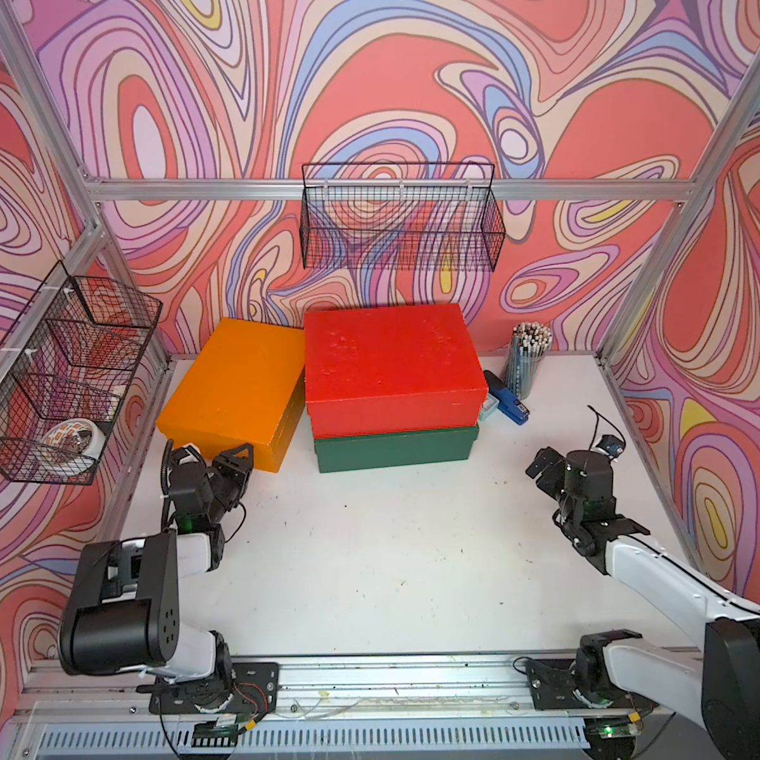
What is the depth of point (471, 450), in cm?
100.5
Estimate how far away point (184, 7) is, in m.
0.718
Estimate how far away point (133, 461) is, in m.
1.070
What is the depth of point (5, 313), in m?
0.721
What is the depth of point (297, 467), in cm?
101.1
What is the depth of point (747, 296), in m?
0.801
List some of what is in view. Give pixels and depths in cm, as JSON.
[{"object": "red shoebox", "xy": [366, 368], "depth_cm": 88.7}, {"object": "blue black stapler", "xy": [506, 399], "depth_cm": 109.3}, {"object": "patterned bowl in basket", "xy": [68, 449], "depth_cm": 71.1}, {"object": "green shoebox", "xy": [456, 444], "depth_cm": 94.3}, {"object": "clear cup of pencils", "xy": [531, 341], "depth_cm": 100.7}, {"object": "small teal alarm clock", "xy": [491, 403], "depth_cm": 109.3}]
